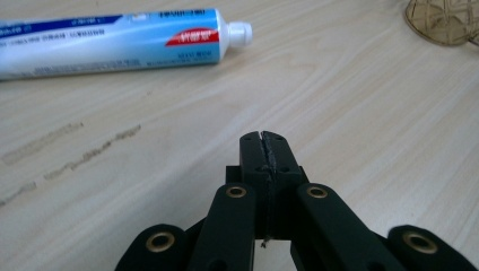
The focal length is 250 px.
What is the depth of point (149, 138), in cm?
16.2
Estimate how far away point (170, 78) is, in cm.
18.6
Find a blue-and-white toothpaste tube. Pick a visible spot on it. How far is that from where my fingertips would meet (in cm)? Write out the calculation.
Where the fingertips would meet: at (260, 151), depth ≈ 11.4 cm
Blue-and-white toothpaste tube: at (164, 38), depth ≈ 16.9 cm
Forward = object depth − fingertip depth = 16.9 − 11.4 = 5.5 cm
Right of the fingertips ≈ -6.2 cm
Down from the fingertips ≈ -7.4 cm
Distance = √(forward² + right² + down²) = √(5.5² + (-6.2)² + (-7.4)²) = 11.1 cm
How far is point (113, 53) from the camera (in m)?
0.166
